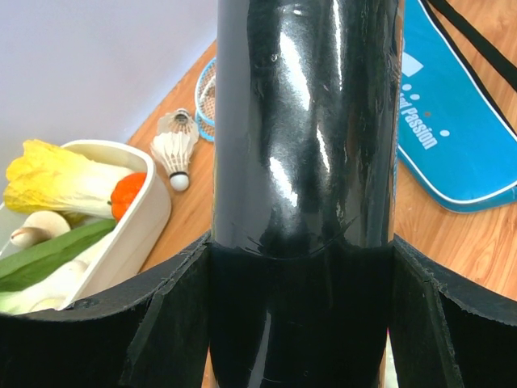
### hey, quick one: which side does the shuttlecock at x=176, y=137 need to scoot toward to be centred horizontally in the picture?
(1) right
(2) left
(1)

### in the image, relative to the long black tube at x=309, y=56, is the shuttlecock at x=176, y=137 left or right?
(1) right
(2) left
(2)

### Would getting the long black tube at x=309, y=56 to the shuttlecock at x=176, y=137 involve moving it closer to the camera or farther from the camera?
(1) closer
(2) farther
(2)

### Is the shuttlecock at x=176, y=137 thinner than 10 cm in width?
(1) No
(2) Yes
(2)

